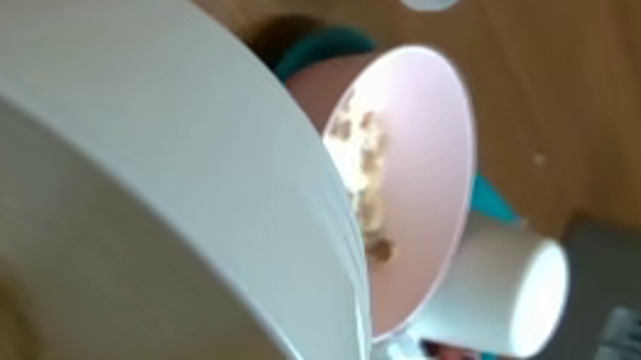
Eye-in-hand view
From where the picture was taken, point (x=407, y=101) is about 34 centimetres away.
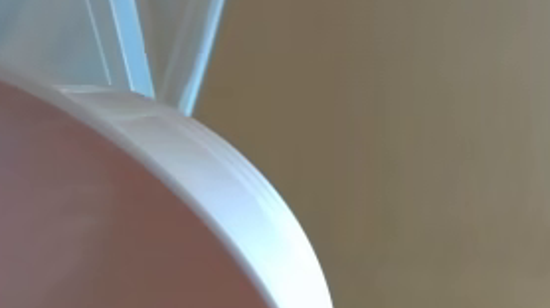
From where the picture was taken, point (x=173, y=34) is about 36 centimetres away.
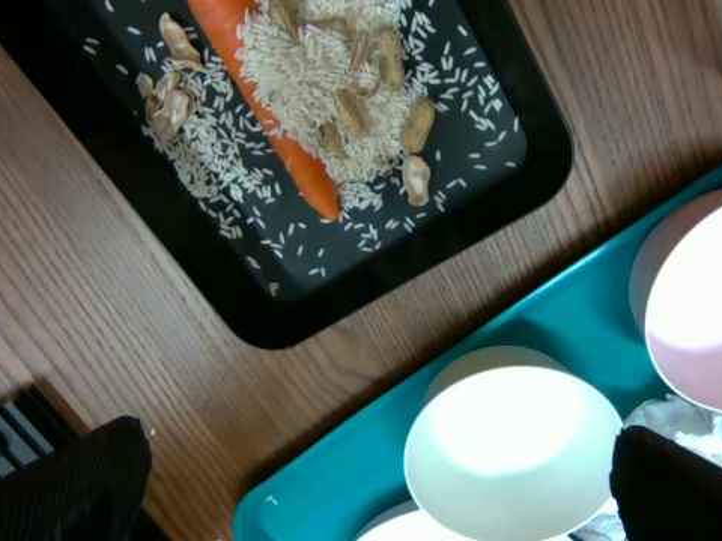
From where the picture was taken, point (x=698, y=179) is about 24 centimetres away.
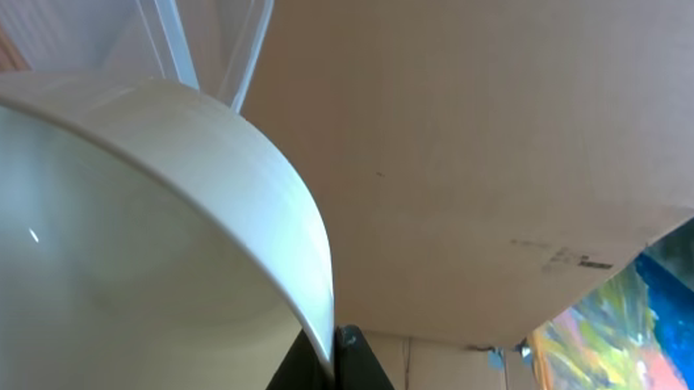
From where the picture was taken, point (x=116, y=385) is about 13 centimetres away.
